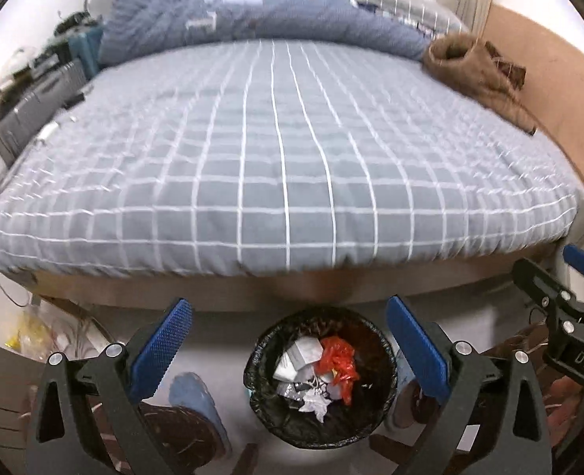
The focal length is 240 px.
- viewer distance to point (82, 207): 22.3 cm
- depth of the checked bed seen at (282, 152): 28.6 cm
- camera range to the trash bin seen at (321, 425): 40.1 cm
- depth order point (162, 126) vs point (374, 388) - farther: point (374, 388)
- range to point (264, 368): 42.2 cm
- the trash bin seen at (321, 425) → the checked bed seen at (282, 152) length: 52.1 cm
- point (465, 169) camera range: 30.2 cm
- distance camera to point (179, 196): 23.8 cm
